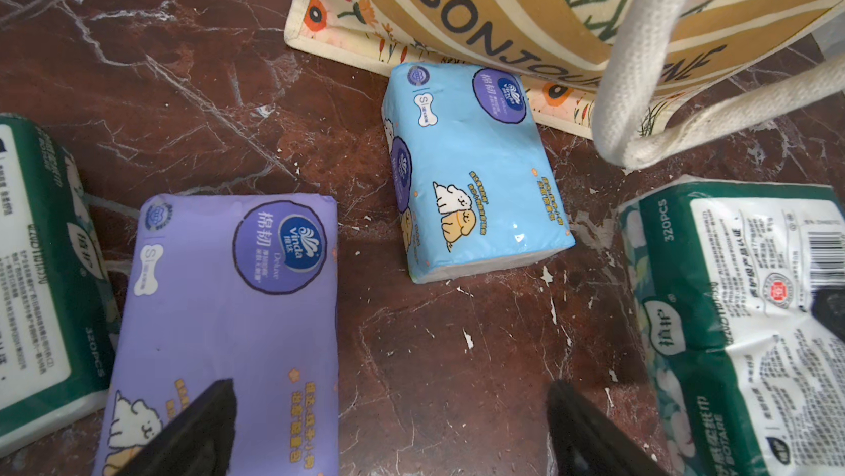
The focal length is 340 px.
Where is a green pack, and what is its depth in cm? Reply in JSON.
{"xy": [11, 286], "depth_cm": 14.4}
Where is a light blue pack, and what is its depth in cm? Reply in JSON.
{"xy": [478, 200], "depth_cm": 20.5}
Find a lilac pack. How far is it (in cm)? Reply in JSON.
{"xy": [230, 307], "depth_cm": 15.6}
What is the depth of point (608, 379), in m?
0.254
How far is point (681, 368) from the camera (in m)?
0.181
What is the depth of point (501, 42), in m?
0.189
